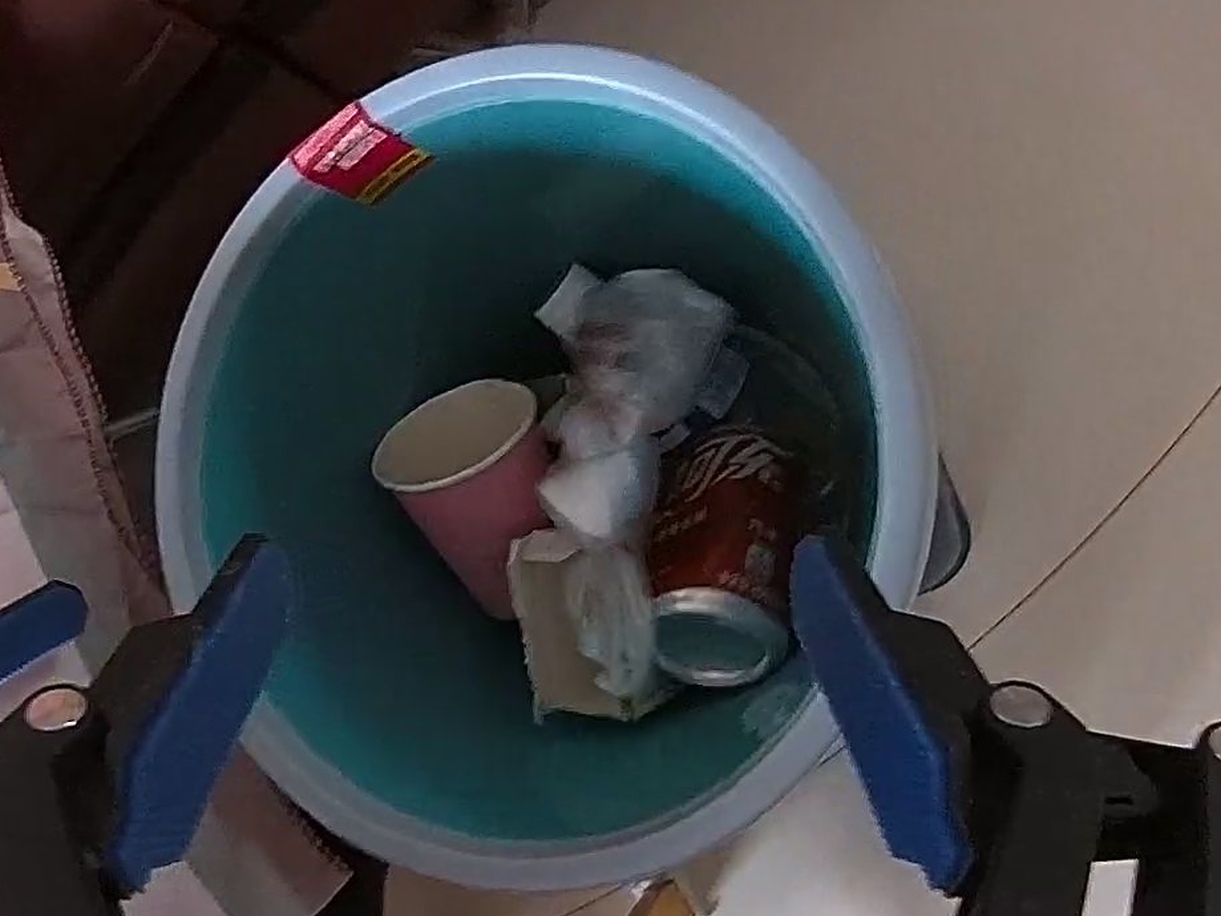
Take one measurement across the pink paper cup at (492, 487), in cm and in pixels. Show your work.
Physical size: about 6.0 cm
Endpoints: (428, 541), (545, 444)
Apparent size = sqrt((545 - 428)^2 + (541 - 444)^2) = 152 px
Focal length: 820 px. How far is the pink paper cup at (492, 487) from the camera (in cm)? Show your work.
Depth = focal length * physical size / apparent size = 820 * 6.0 / 152 = 32.4 cm
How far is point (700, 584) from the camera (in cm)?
26.0
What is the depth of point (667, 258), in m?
0.318
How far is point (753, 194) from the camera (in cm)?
21.0
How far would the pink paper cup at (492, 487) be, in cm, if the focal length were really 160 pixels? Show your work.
Depth = focal length * physical size / apparent size = 160 * 6.0 / 152 = 6.3 cm
